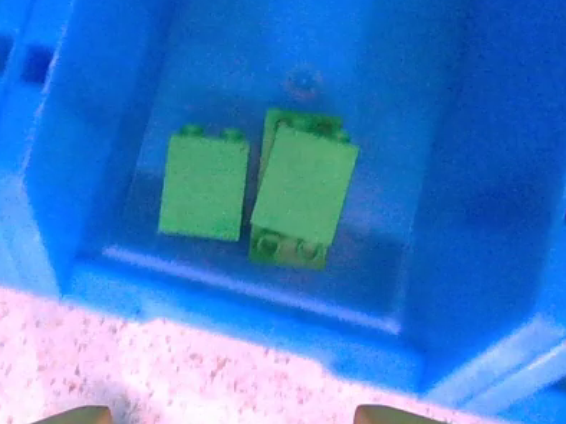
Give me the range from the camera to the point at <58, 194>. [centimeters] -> I'd say 16.0 centimeters.
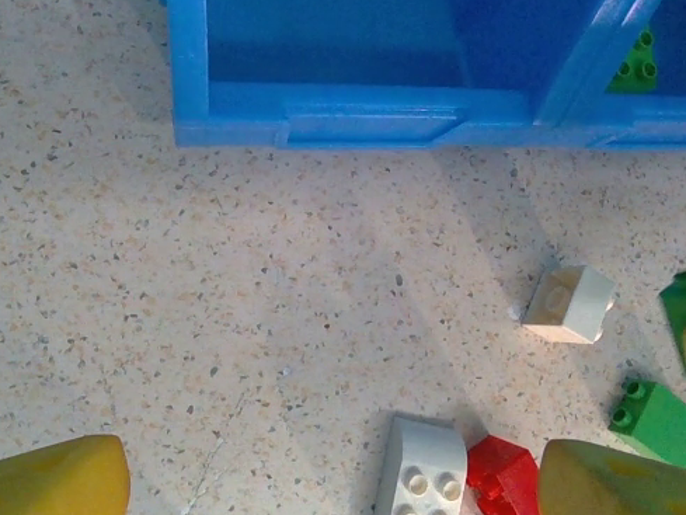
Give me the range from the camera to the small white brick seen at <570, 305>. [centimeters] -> I'd say 25.1 centimeters.
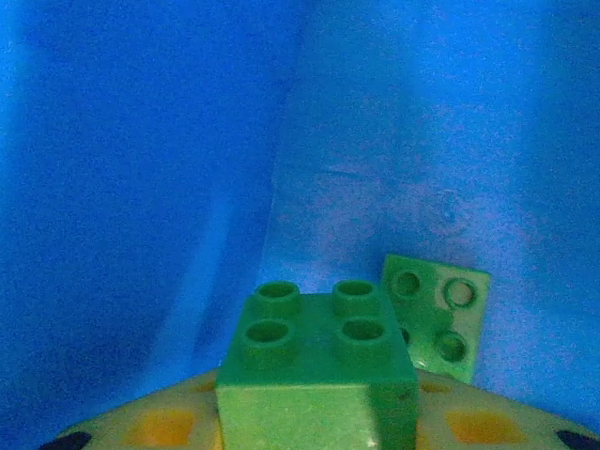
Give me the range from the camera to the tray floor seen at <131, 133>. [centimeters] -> I'd say 7.4 centimeters.
